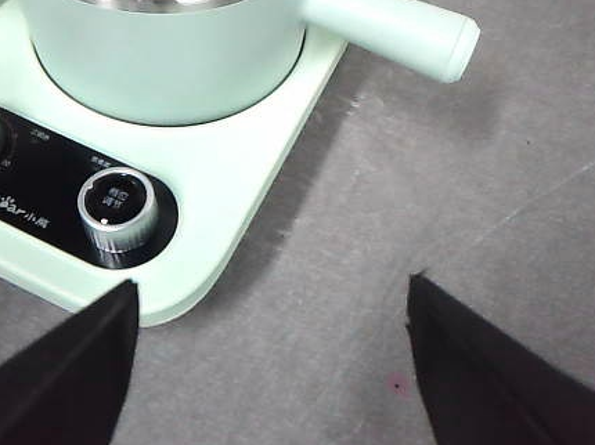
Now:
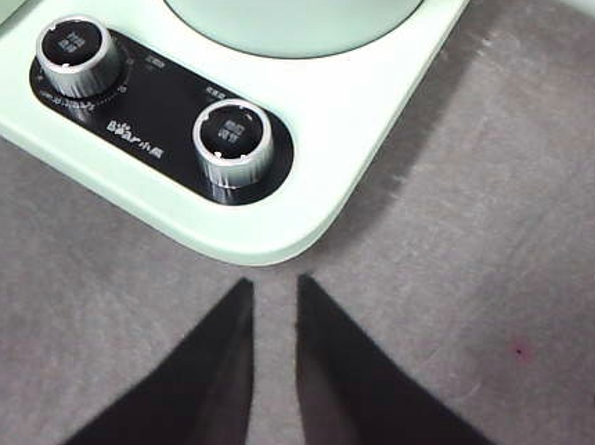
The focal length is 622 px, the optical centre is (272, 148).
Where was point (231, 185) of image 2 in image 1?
[118, 250]
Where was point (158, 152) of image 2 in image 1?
[43, 222]
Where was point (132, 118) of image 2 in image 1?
[16, 191]
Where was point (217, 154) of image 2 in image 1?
[103, 220]
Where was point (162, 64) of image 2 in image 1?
[47, 137]
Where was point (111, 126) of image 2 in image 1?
out of view
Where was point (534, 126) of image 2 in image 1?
[400, 177]
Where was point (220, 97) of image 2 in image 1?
[105, 165]
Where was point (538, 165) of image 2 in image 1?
[405, 211]
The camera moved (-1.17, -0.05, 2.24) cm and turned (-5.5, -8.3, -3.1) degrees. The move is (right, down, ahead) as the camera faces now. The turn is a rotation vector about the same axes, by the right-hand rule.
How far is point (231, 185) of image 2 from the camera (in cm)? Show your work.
Match in image 1: (118, 250)
Lens distortion: small
Without the rotation = (118, 250) rotated by (5.5, 8.3, 3.1) degrees = (209, 182)
Parallax in x = 209 − 231 = -22 px
Pixels from centre = 209 − 272 = -63 px
Depth = (focal length × move right − pixels from centre × move ahead) / parallax = (622 × (-1.17) − (-63) × 2.24) / (-22) = (-727.74 − (-141.12)) / (-22) = -586.62 / (-22) = 26.7 cm
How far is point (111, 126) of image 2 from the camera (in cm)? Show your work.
Match in image 1: out of view, so can't triangulate
Depth by eye ≈ 28.2 cm
